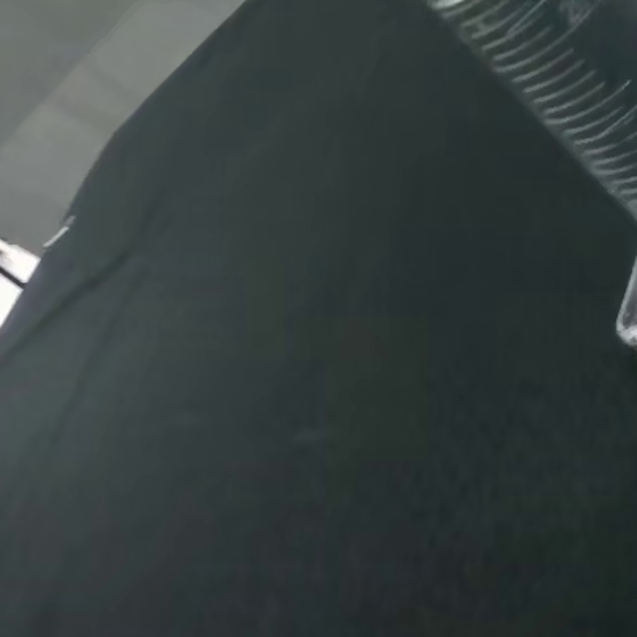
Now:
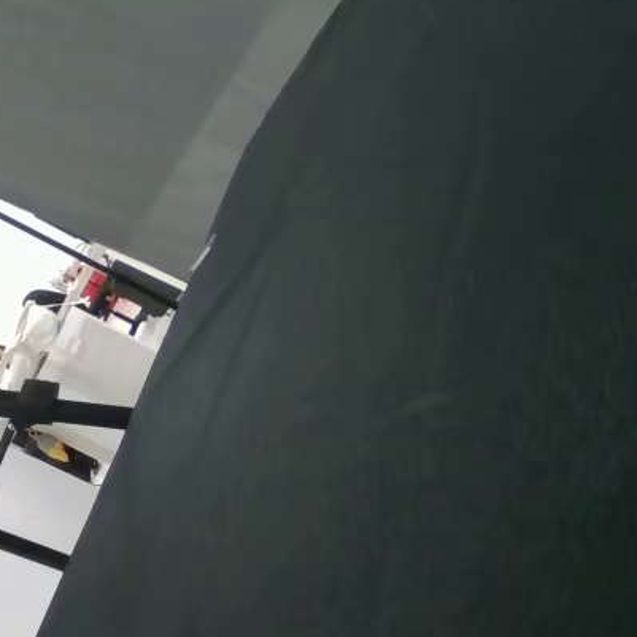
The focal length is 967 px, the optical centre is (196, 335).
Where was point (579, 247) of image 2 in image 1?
[467, 329]
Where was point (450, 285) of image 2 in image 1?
[343, 333]
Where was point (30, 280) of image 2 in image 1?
out of view
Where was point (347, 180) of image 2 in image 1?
[235, 204]
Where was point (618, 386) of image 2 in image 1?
[496, 456]
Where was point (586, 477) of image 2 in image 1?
[465, 525]
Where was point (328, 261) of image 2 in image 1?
[212, 278]
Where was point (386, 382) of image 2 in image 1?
[276, 407]
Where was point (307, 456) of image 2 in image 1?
[189, 461]
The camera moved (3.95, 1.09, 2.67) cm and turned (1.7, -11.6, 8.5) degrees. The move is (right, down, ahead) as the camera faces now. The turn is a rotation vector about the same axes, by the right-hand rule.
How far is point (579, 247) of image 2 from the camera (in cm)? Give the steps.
In image 1: (467, 329)
Lens distortion: small
With the camera's turn undone = (467, 329) rotated by (-1.7, 11.6, -8.5) degrees = (691, 300)
Parallax in x = 691 − 579 = 112 px
Pixels from centre = 691 − 196 = 495 px
Depth = (focal length × move right − pixels from centre × move ahead) / parallax = (967 × 3.95 − 495 × 2.67) / 112 = (3819.65 − 1321.65) / 112 = 2498 / 112 = 22.3 cm
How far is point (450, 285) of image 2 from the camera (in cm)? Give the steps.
In image 1: (343, 333)
Lens distortion: small
With the camera's turn undone = (343, 333) rotated by (-1.7, 11.6, -8.5) degrees = (552, 324)
Parallax in x = 552 − 450 = 102 px
Pixels from centre = 552 − 196 = 356 px
Depth = (focal length × move right − pixels from centre × move ahead) / parallax = (967 × 3.95 − 356 × 2.67) / 102 = (3819.65 − 950.52) / 102 = 2869.13 / 102 = 28.1 cm
